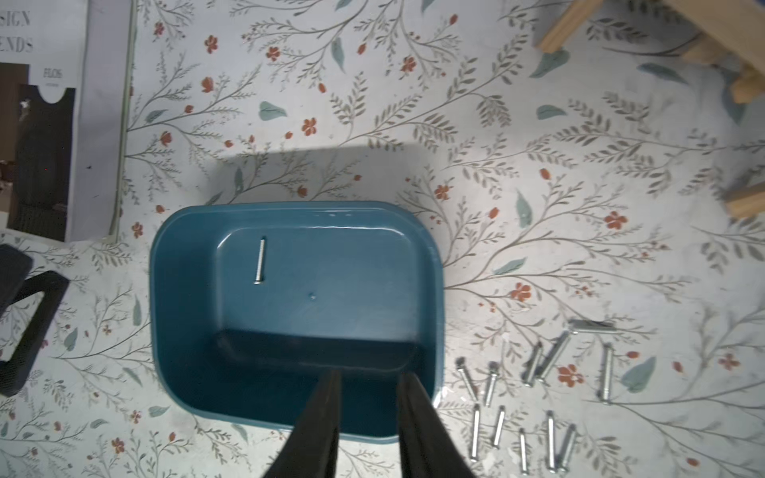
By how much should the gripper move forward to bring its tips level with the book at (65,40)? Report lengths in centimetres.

26.9 cm

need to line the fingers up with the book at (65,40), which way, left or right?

left

